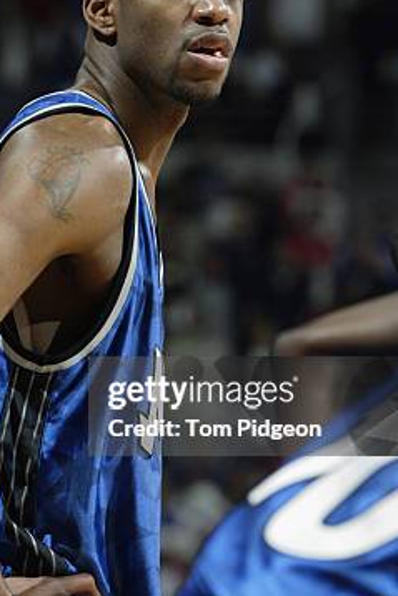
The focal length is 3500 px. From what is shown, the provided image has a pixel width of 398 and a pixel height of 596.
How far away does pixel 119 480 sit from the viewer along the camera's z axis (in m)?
4.97

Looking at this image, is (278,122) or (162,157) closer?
(162,157)

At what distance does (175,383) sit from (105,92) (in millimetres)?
528

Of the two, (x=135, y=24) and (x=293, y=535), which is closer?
(x=293, y=535)

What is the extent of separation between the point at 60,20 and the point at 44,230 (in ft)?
39.5

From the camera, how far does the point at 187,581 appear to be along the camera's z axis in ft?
14.1

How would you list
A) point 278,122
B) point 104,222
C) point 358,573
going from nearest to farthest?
point 358,573
point 104,222
point 278,122

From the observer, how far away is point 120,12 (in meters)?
5.44

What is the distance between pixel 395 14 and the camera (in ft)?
61.6

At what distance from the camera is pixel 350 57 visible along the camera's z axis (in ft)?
59.1

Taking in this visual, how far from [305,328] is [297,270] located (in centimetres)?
596

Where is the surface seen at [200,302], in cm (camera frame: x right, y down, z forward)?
(0, 1, 958)

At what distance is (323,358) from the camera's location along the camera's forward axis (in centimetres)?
457

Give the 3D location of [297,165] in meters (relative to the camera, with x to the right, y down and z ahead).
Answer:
(0.45, -0.61, 16.07)

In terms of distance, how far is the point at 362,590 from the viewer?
3.91m

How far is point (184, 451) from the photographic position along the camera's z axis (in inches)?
201

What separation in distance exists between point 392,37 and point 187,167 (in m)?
3.00

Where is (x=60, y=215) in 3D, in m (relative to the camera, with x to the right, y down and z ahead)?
(-0.18, -0.11, 4.58)

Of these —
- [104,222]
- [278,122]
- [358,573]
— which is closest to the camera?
[358,573]

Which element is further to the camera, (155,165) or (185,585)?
(155,165)

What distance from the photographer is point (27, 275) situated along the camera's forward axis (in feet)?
14.8

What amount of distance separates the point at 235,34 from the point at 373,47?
12718 millimetres

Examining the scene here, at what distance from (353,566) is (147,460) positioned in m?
1.12
